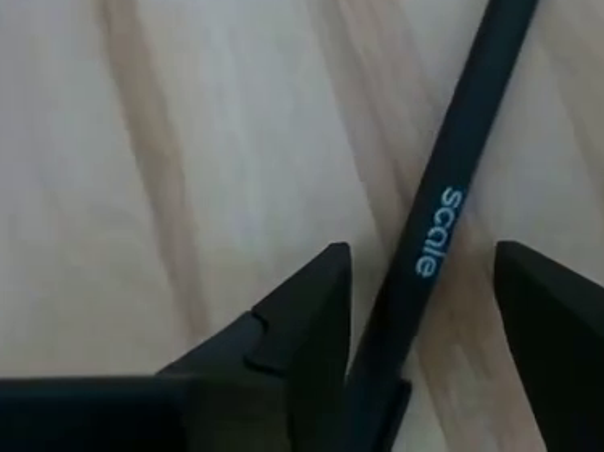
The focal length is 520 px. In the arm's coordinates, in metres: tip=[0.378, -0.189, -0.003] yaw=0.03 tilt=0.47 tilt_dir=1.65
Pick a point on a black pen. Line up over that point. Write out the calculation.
Black pen: at (376, 386)
Spot straight below the gripper: (419, 258)
Error right in the picture: about -0.010 m
Error up in the picture: about -0.027 m
Picture right, in the arm's axes = (cos(yaw), sin(yaw)) = (cos(0.03), sin(0.03)) = (1.000, 0.030)
Picture up, in the arm's axes = (-sin(yaw), cos(yaw)) = (-0.030, 1.000)
Move = error right * picture right + error up * picture up = -0.010 * (1.000, 0.030) + (-0.027) * (-0.030, 1.000) = (-0.009, -0.027) m
Goal = tip + move = (0.378, -0.189) + (-0.009, -0.027) = (0.369, -0.216) m
Length of the move = sqrt((-0.009)^2 + (-0.027)^2) = 0.028 m
Lined up to begin with (within 0.02 m)? 0.028 >= 0.02, so no
